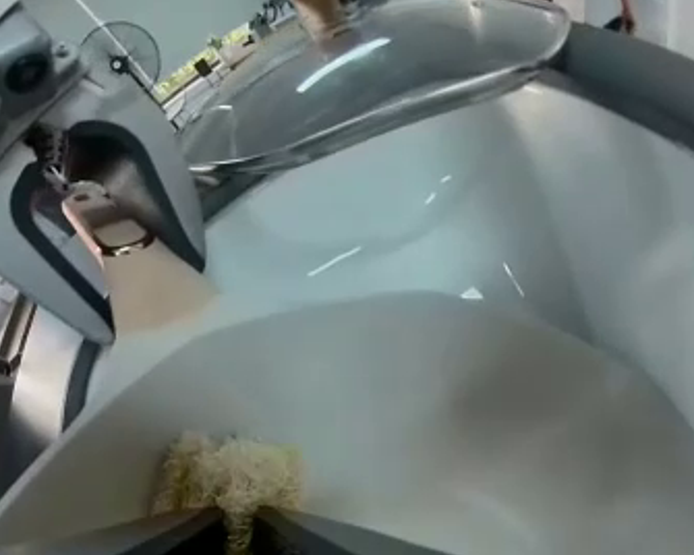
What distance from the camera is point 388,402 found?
0.532ft

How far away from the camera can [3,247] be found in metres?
0.074

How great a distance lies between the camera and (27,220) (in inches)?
3.32

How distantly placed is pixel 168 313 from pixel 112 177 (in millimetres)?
81

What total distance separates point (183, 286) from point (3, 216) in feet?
0.269

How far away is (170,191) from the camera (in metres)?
0.131

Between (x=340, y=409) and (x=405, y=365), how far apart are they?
1.67 inches

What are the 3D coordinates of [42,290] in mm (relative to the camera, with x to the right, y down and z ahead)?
(-116, -2, 86)

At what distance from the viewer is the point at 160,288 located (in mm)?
123

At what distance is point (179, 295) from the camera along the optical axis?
12.7 centimetres

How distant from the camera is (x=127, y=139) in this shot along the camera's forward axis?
0.368 feet

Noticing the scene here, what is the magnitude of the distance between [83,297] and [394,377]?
157 mm

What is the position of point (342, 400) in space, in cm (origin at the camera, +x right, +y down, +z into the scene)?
(0.0, 6.2, 15.5)

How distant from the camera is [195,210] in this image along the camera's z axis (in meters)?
0.144
